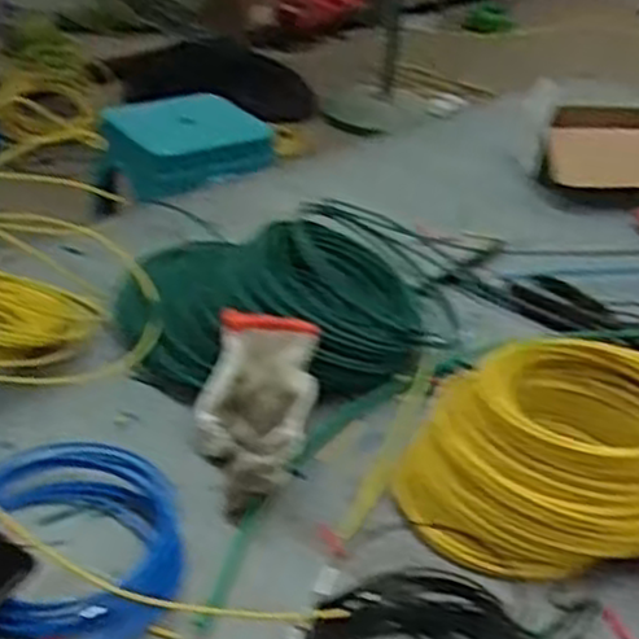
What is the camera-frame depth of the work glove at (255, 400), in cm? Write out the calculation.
Edges: (286, 316), (227, 517)
Real size across the view: about 16.0 cm
Size in pixels = sqrt((286 - 227)^2 + (517 - 316)^2) = 209 px
Focal length: about 950 px
Depth = focal length * real size / size in pixels = 950 * 16.0 / 209 = 72.7 cm
